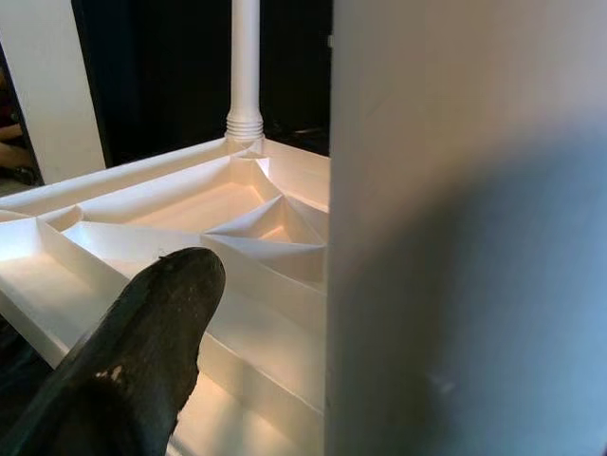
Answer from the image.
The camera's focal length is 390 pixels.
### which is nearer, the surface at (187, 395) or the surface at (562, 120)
the surface at (562, 120)

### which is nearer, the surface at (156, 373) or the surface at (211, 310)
the surface at (156, 373)

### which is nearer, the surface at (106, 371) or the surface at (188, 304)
the surface at (106, 371)

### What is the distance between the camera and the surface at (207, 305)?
about 8.5 cm

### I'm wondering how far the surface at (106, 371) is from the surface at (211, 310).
about 3.3 cm

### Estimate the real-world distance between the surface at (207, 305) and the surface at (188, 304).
about 0.9 cm

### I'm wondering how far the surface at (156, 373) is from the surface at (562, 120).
about 6.7 cm

